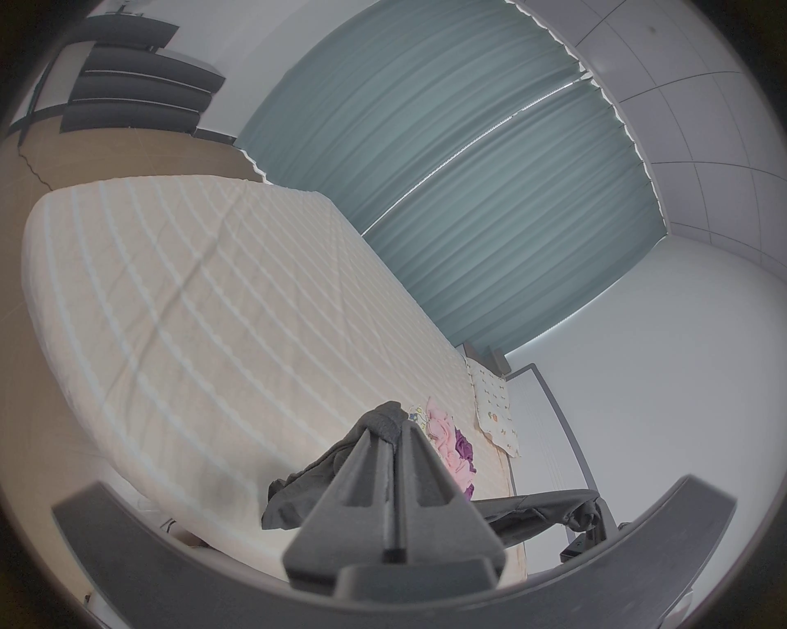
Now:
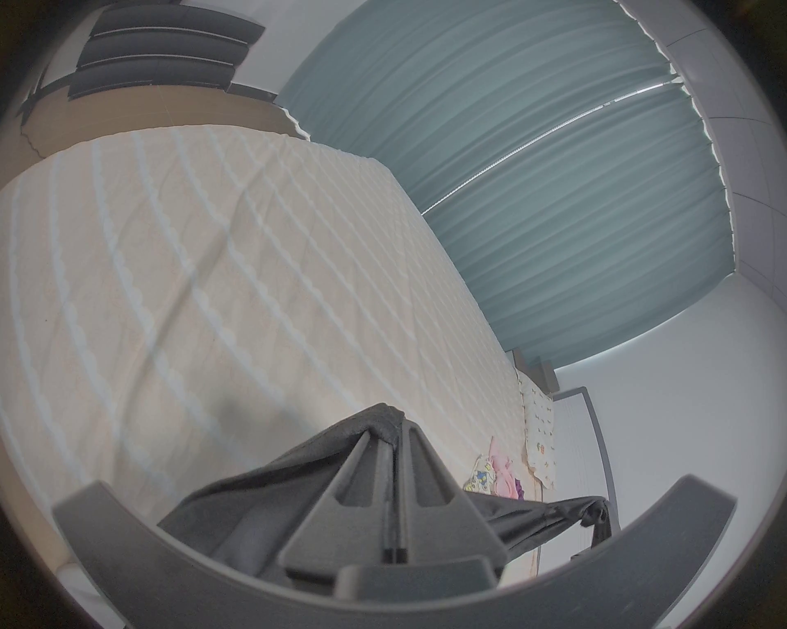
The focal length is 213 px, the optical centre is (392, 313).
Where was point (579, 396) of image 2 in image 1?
[529, 372]
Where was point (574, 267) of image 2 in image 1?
[500, 260]
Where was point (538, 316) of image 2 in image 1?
[478, 308]
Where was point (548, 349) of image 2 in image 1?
[495, 338]
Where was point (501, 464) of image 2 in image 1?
[439, 419]
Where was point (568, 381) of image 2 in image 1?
[518, 361]
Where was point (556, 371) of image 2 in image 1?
[506, 356]
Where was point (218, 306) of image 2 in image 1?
[215, 275]
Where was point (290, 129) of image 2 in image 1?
[249, 169]
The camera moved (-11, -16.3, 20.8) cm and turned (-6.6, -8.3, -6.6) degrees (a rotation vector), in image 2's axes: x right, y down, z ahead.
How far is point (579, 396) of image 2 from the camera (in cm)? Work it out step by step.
In image 1: (529, 372)
Lens distortion: too large to triangulate
Estimated depth ≈ 118.1 cm
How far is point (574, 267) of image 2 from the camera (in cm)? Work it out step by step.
In image 1: (500, 260)
Lens distortion: too large to triangulate
Estimated depth ≈ 116.0 cm
